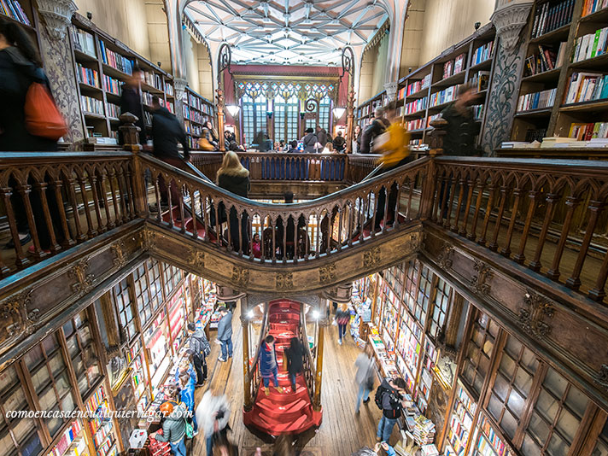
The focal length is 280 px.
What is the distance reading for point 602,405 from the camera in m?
1.46

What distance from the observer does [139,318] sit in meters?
4.14

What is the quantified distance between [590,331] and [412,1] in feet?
27.6

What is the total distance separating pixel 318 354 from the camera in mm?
4579

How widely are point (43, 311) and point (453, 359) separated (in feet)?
13.6

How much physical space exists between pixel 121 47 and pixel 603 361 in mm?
7210

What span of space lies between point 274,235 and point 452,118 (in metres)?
2.50

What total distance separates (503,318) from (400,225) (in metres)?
1.33

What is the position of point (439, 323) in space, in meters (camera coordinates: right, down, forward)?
(1.87, 1.33, 3.99)

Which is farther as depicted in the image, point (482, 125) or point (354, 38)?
point (354, 38)

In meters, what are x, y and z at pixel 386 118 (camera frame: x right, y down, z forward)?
(1.15, -1.54, 4.01)

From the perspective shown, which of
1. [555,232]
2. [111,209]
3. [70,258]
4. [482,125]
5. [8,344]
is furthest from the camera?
[482,125]

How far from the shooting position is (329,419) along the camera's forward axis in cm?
482

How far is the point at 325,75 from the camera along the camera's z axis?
14444 mm

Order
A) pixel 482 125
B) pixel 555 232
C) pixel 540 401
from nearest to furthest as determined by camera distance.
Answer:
pixel 540 401 < pixel 555 232 < pixel 482 125

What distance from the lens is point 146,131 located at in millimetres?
4112

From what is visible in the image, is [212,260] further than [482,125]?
No

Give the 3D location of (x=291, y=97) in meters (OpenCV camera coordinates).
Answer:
(-0.69, -6.88, 14.85)

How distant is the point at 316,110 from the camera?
48.5ft

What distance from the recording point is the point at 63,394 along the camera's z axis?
269 centimetres

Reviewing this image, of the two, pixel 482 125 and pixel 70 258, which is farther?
pixel 482 125

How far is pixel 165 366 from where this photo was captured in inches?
200

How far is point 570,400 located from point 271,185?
252 inches
